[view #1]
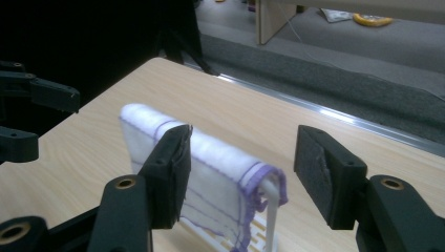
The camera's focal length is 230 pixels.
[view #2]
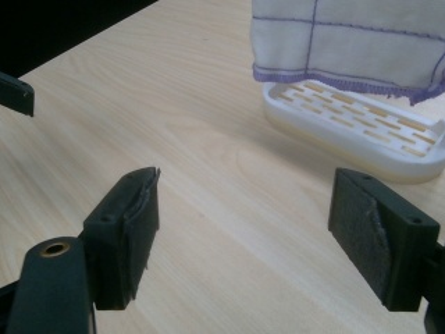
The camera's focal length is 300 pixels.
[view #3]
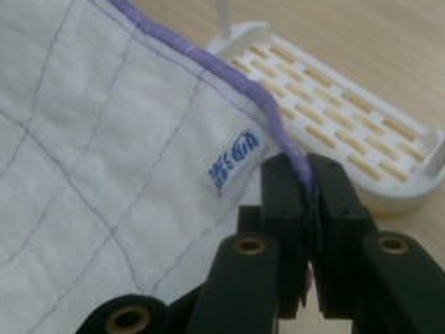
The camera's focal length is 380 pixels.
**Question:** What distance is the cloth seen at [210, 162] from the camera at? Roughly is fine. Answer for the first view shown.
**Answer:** around 16 cm

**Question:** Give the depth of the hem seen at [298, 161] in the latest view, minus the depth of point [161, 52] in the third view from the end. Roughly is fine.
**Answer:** -145 cm

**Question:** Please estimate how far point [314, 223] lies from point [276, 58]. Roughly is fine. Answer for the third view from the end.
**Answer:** around 144 cm

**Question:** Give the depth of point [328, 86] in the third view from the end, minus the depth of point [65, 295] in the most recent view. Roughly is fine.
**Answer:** 115 cm

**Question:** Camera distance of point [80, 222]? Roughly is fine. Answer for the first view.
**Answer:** around 6 cm

